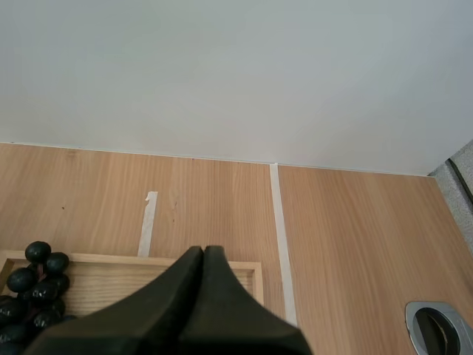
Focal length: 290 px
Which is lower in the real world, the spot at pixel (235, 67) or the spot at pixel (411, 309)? The spot at pixel (411, 309).
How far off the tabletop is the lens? 32.8cm.
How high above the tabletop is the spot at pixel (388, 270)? 0.0cm.
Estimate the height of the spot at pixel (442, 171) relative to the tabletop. 1.9cm.
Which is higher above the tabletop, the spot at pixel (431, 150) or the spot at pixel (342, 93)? The spot at pixel (342, 93).
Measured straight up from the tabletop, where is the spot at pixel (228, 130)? 6.1cm.
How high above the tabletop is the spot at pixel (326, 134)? 7.1cm.
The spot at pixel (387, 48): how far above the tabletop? 19.3cm.
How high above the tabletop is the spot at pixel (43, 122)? 4.4cm.
